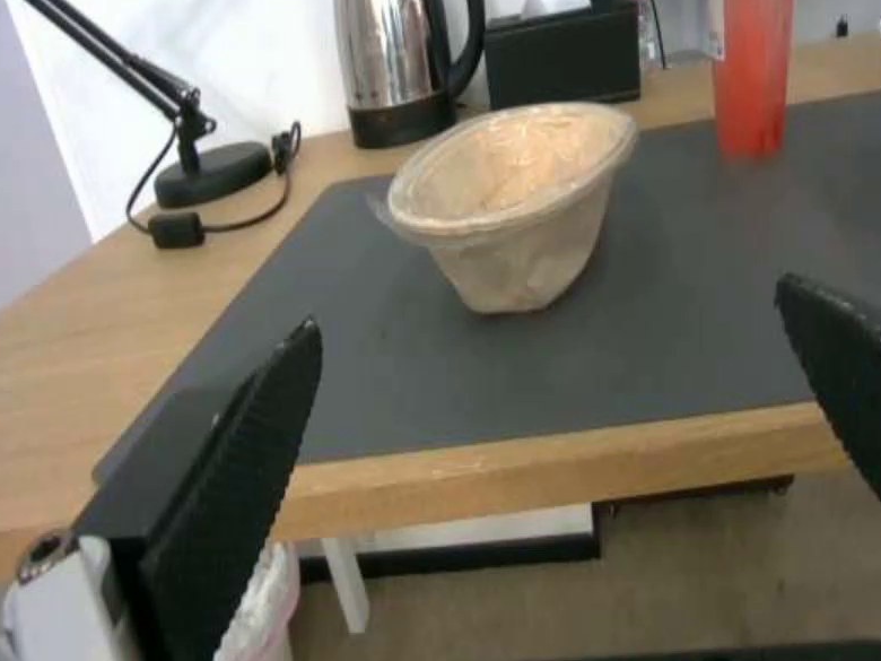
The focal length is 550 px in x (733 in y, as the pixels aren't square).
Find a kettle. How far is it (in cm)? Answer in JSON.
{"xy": [404, 80], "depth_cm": 73.4}
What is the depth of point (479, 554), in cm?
127.6
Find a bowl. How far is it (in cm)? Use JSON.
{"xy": [524, 157], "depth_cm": 43.8}
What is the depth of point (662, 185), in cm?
47.6
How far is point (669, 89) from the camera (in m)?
0.747
